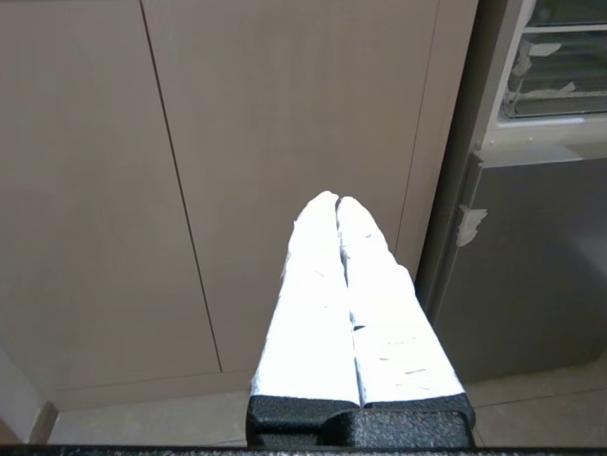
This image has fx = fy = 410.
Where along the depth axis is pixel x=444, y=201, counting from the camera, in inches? It's roughly 31.6 inches from the lens.
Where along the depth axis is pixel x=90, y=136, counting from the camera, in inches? It's roughly 23.8 inches from the lens.
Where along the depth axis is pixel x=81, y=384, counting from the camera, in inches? It's roughly 39.8 inches from the lens.
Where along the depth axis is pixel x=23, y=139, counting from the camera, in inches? It's roughly 23.3 inches from the lens.
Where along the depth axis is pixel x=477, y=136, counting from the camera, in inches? It's roughly 27.8 inches from the lens.
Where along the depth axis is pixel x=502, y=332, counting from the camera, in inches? It's roughly 40.4 inches from the lens.
